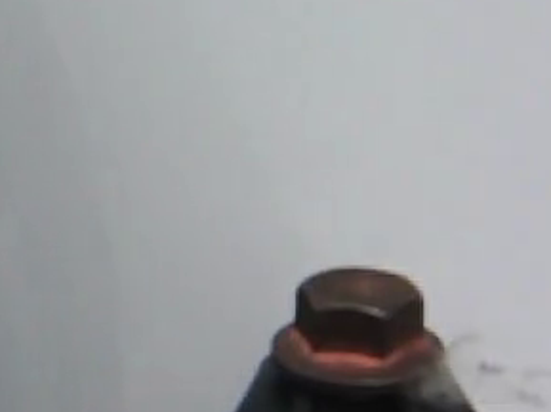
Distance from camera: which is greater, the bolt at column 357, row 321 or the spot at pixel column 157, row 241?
spot at pixel column 157, row 241
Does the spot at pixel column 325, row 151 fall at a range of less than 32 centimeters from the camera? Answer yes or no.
No
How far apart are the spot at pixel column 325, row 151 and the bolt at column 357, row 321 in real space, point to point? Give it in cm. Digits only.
55.6
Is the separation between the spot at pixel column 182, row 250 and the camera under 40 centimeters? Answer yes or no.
No
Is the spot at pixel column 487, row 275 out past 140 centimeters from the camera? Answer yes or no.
No
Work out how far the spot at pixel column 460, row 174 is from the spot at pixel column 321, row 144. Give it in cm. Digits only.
11.2
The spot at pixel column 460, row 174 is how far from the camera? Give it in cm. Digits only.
59.6
